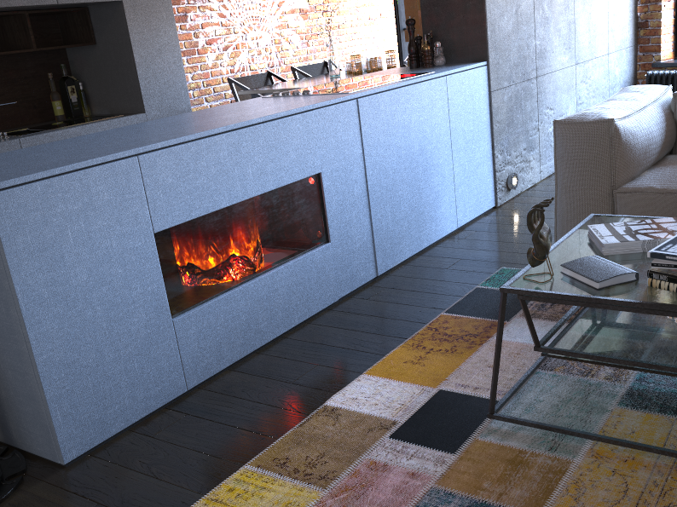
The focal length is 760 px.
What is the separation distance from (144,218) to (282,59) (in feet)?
17.3

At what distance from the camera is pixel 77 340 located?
2219mm

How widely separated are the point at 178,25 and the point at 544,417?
515 centimetres

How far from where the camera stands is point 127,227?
233cm

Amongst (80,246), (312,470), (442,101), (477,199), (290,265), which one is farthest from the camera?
(477,199)

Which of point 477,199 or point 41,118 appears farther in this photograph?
point 41,118

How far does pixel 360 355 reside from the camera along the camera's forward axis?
8.87 feet

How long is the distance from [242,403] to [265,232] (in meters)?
0.69

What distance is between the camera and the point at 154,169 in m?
2.40

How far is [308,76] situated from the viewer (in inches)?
260

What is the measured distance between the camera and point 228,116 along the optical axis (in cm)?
294

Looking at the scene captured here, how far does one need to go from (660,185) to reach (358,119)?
1.28 m

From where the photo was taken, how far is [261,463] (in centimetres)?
208

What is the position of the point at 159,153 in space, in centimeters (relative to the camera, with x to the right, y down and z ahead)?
(-56, -31, 241)

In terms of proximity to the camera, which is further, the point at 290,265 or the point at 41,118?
the point at 41,118

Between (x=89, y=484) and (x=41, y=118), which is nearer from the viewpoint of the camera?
(x=89, y=484)

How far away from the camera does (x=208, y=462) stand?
215cm

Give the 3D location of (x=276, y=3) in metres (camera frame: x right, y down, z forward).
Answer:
(-0.58, -2.35, 7.23)

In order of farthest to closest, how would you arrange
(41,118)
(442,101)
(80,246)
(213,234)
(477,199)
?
(41,118) > (477,199) > (442,101) > (213,234) > (80,246)

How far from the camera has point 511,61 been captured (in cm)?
443

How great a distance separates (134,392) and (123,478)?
0.33 m

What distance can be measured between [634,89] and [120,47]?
3307 mm

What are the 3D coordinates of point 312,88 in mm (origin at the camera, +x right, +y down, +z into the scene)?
(-126, -809, 3745)
